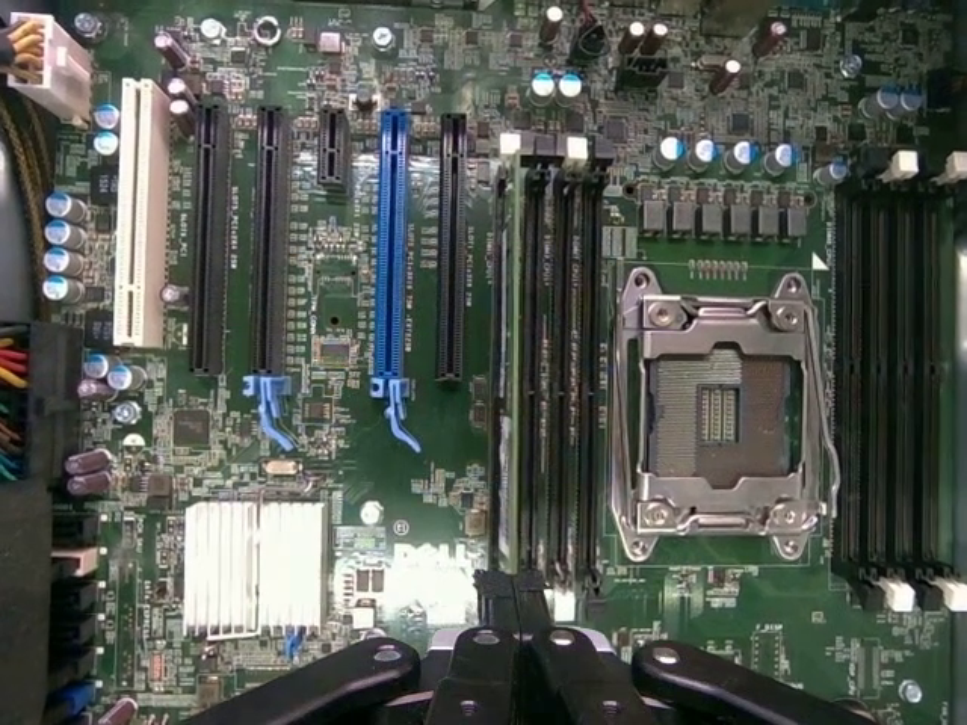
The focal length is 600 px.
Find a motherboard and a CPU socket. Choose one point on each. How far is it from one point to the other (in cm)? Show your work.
Motherboard: pixel (447, 290), depth ≈ 20.8 cm
CPU socket: pixel (722, 449), depth ≈ 21.2 cm
Difference across the image ≈ 11.3 cm
Depth difference = 21.2 − 20.8 = 0.4 cm
Total distance = √(difference across the image² + depth difference²) = √(11.3² + 0.4²) = 11.3 cm
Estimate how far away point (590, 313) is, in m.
0.211
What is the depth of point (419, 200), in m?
0.210
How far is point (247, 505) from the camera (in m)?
0.200
